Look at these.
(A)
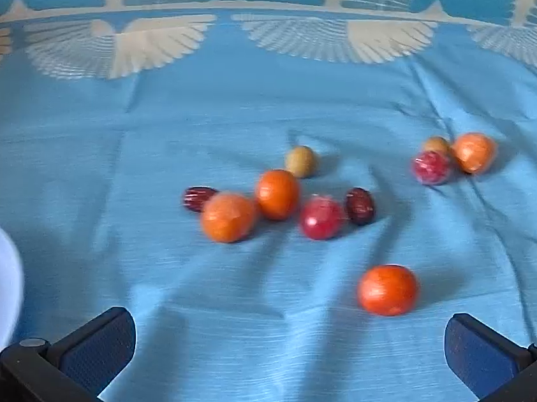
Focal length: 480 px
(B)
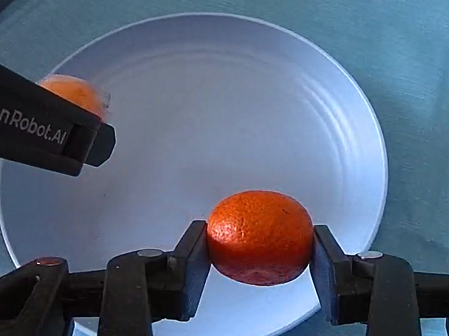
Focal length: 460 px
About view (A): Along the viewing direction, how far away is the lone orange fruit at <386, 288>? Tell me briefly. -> About 27.9 cm.
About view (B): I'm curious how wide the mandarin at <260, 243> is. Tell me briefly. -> Maybe 3.0 cm.
